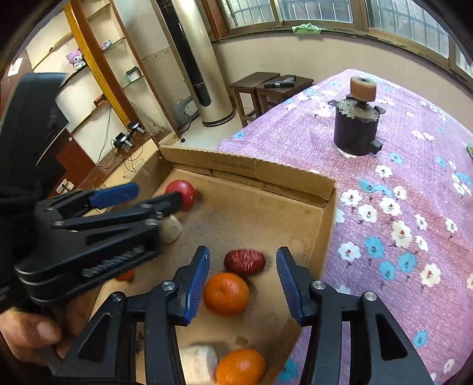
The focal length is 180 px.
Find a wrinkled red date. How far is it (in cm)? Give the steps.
Location: (245, 262)
Edge pixels: (224, 262), (265, 262)
Apparent size = 265 - 224 = 41 px
Physical size ≈ 3.2 cm
Depth = focal length * physical size / apparent size = 180 * 3.2 / 41 = 14.0 cm
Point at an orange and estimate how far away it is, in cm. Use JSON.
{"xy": [225, 296], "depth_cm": 11.1}
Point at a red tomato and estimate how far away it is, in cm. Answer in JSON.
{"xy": [184, 187], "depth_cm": 17.5}
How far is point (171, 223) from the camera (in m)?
0.160
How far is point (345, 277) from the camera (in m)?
0.125
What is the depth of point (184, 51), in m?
1.103
